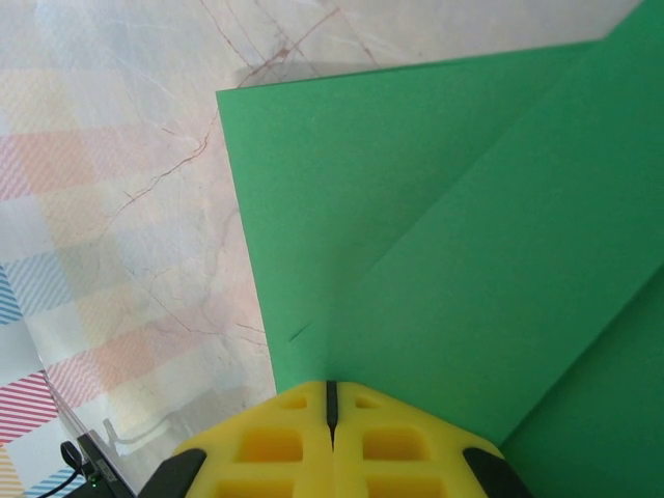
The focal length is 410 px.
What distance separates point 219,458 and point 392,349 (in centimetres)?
3.4

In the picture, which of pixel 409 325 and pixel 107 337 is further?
pixel 107 337

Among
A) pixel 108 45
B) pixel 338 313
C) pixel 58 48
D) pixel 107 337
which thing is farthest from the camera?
pixel 107 337

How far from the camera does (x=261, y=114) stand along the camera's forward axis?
0.080m

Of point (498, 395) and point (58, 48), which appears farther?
point (58, 48)

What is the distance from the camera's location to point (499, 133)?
5.1 cm

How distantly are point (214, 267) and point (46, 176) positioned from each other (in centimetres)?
16.7

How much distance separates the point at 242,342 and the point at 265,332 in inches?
0.58

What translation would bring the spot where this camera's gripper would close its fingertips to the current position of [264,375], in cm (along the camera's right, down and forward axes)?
(-2.0, 0.1, 2.5)

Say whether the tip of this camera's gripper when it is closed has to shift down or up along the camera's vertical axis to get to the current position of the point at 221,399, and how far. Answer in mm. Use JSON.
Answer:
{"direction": "down", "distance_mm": 19}

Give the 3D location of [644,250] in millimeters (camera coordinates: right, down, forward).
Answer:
(35, 0, 44)

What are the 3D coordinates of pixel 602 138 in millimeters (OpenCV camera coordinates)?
(30, -12, 44)

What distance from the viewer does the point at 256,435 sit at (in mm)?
69

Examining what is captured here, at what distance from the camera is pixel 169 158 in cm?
11.6

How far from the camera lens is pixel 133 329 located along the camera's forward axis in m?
0.197

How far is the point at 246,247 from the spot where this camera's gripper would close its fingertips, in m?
0.043

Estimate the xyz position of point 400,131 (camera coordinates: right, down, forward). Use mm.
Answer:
(11, -18, 60)

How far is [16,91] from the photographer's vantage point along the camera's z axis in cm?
21.0

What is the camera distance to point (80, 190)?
18.6 centimetres

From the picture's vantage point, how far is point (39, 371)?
630 mm

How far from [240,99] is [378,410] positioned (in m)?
0.067

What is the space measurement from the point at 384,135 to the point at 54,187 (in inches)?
8.68

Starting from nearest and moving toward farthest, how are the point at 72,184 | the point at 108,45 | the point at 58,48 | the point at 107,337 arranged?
the point at 108,45, the point at 58,48, the point at 72,184, the point at 107,337

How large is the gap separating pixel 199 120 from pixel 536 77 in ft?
0.253

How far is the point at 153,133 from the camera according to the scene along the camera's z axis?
0.388 feet

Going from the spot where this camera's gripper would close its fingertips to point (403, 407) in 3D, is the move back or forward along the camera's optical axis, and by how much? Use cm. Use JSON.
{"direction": "back", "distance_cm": 1.7}
